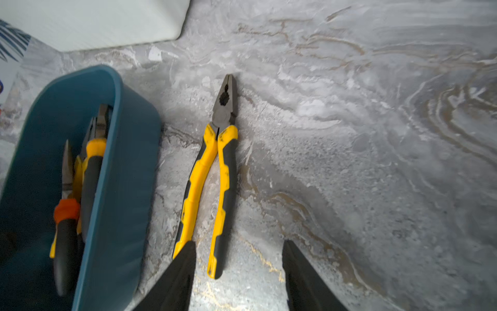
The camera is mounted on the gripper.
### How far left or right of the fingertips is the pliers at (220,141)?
Left: 2.1 cm.

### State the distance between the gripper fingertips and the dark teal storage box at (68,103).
Roughly 28.5 cm.

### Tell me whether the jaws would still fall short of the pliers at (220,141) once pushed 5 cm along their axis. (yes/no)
Yes.

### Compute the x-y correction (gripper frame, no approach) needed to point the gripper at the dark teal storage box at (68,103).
Left: 22.8 cm, up: 4.0 cm.

